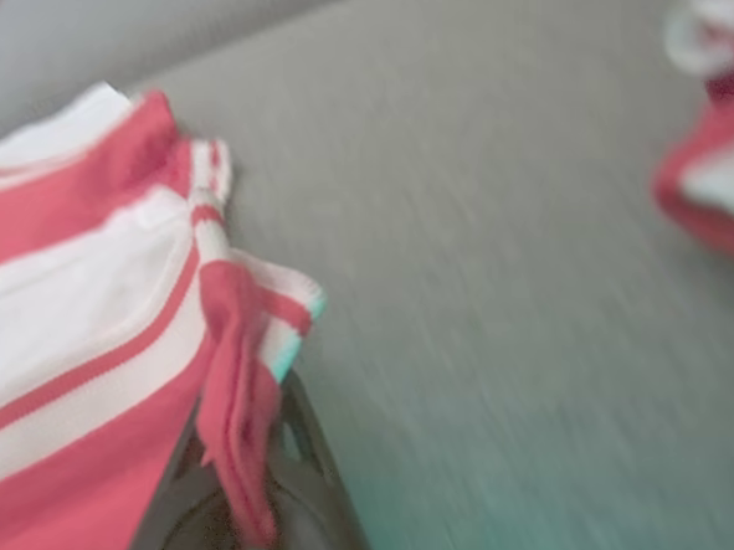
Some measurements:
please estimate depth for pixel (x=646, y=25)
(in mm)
Estimated at 241 mm.
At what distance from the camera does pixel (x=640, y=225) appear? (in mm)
170 mm or so.
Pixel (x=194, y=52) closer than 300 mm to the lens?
no
